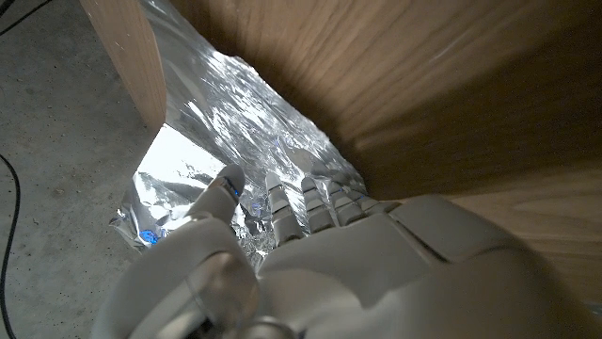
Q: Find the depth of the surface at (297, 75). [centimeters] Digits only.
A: 12.4
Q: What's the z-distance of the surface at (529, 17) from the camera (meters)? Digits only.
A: 0.058
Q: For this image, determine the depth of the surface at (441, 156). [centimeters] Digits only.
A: 11.0
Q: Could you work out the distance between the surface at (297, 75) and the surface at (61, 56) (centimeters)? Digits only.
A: 99.5
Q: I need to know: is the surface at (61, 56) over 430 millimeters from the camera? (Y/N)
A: Y
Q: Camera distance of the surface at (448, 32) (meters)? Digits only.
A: 0.071
